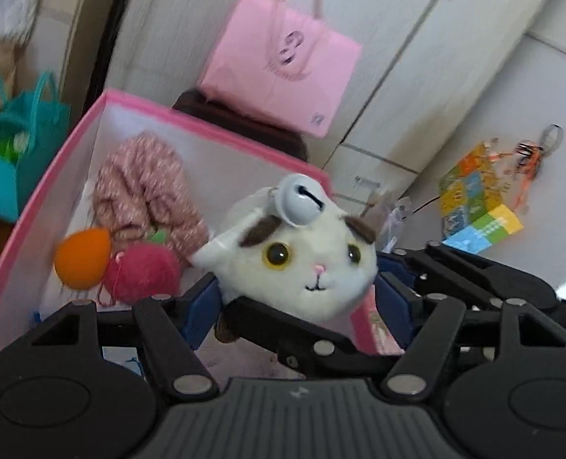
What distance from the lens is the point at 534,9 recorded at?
76.1 centimetres

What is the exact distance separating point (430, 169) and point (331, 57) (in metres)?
0.594

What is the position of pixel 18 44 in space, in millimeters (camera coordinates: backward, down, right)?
(-725, -495, -761)

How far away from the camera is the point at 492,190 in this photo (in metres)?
0.777

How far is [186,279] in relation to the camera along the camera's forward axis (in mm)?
298

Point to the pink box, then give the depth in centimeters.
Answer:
[64,167], 19.1 centimeters

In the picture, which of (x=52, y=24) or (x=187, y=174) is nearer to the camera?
(x=187, y=174)

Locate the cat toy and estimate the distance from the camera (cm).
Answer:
[303, 264], 14.1 cm

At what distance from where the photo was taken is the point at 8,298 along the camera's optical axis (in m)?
0.134

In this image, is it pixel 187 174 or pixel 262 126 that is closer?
pixel 187 174

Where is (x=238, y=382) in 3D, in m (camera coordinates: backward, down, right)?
(-0.064, 0.029, -0.008)

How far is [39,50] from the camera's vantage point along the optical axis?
800 millimetres

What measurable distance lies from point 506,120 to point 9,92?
142.7 cm

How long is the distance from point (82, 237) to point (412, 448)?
0.238 meters

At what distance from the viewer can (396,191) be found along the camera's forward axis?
1.242 metres

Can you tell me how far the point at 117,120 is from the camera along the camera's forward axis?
0.257 meters

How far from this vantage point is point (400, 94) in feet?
3.160

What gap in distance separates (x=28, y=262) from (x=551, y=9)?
1.344 meters
